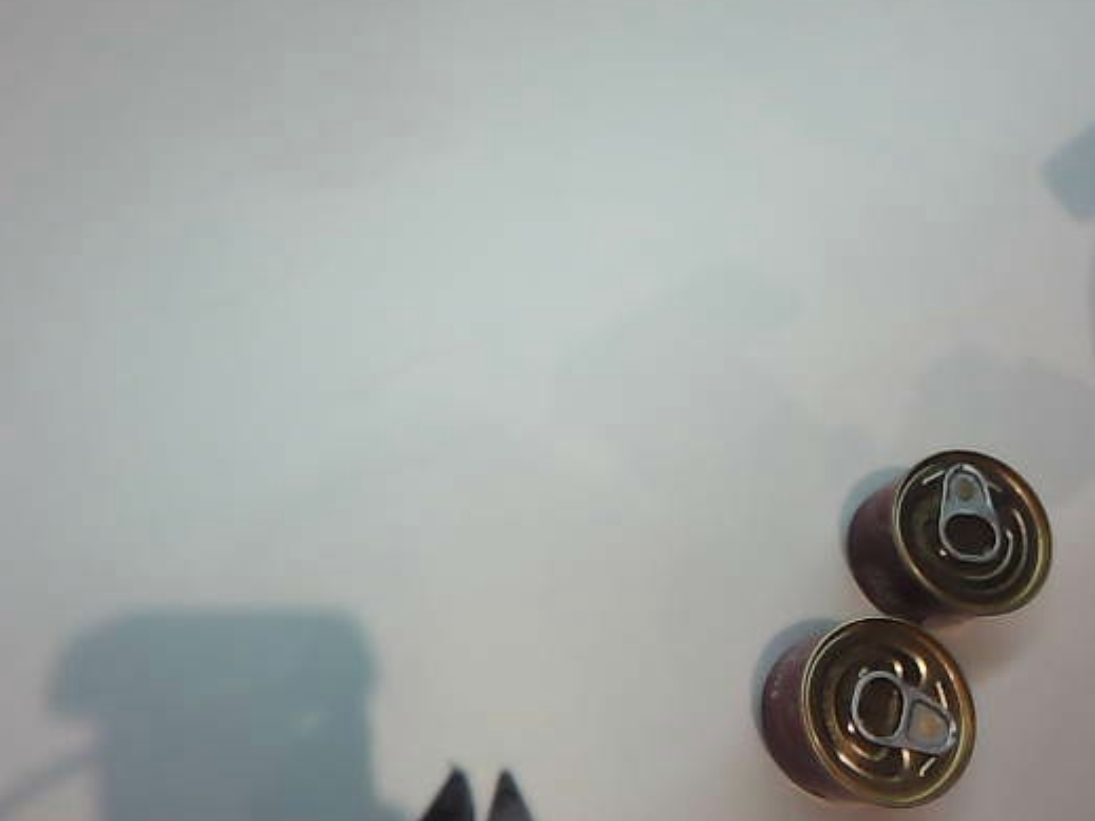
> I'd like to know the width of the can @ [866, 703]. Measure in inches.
Best guess: 2.4 inches.
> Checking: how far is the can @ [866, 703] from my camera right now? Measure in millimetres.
Depth: 282 millimetres.
